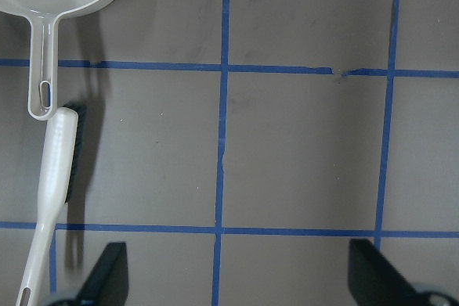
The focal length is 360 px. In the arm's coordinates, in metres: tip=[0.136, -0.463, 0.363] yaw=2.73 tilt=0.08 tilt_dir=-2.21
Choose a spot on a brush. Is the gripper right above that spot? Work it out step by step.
Brush: pixel (64, 126)
Going straight down, the gripper lands at: (216, 152)
Offset right in the image ~ -0.191 m
Offset up in the image ~ 0.044 m
Image right, in the arm's axes = (cos(yaw), sin(yaw)) = (cos(2.73), sin(2.73)) = (-0.916, 0.400)
Image up, in the arm's axes = (-sin(yaw), cos(yaw)) = (-0.400, -0.916)
Move = offset right * image right + offset up * image up = -0.191 * (-0.916, 0.400) + 0.044 * (-0.400, -0.916) = (0.157, -0.117) m
Goal = tip + move = (0.136, -0.463) + (0.157, -0.117) = (0.293, -0.580) m
Distance to move = sqrt(0.157**2 + (-0.117)**2) = 0.196 m
Lined up (within 0.02 m)? 0.196 >= 0.02, so no
